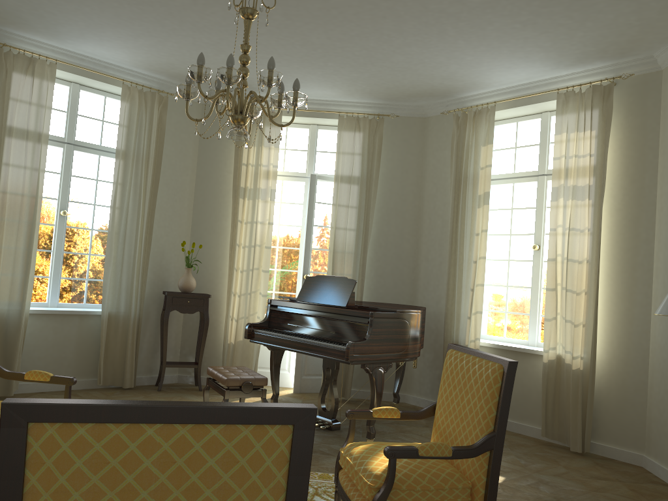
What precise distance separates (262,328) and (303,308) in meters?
0.57

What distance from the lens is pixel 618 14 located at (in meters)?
4.45

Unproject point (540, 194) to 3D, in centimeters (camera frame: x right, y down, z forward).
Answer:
(223, -61, 623)

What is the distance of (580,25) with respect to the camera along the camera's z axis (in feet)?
15.4

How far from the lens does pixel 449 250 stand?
6429 mm

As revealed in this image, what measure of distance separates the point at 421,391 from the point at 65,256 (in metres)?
4.36

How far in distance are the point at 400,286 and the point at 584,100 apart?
2.90 metres

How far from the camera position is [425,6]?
180 inches

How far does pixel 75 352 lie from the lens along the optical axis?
248 inches

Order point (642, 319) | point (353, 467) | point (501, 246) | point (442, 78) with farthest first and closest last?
1. point (501, 246)
2. point (442, 78)
3. point (642, 319)
4. point (353, 467)

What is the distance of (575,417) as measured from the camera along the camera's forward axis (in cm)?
525

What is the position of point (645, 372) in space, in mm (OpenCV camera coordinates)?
(2715, 1060, 5042)

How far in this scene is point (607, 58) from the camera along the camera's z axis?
5.27 m

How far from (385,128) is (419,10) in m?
2.56

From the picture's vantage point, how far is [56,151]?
6435mm

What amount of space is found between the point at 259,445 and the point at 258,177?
5.91 meters

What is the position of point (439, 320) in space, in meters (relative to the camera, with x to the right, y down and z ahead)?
(1.22, 0.81, 6.71)

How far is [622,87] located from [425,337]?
335 cm

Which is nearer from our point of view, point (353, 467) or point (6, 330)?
point (353, 467)

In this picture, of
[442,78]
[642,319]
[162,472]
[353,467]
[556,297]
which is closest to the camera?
[162,472]

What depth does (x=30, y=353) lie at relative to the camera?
5993 millimetres

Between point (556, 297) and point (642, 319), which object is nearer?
point (642, 319)

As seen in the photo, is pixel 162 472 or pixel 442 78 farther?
pixel 442 78
